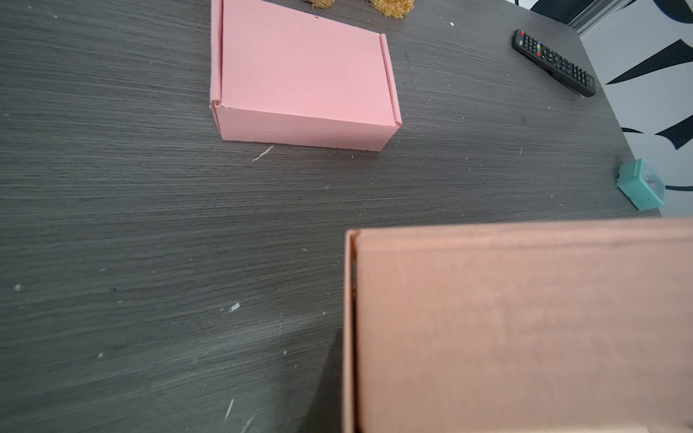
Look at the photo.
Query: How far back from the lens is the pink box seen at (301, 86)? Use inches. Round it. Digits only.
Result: 8
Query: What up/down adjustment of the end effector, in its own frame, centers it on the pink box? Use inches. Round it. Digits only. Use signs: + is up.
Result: 3
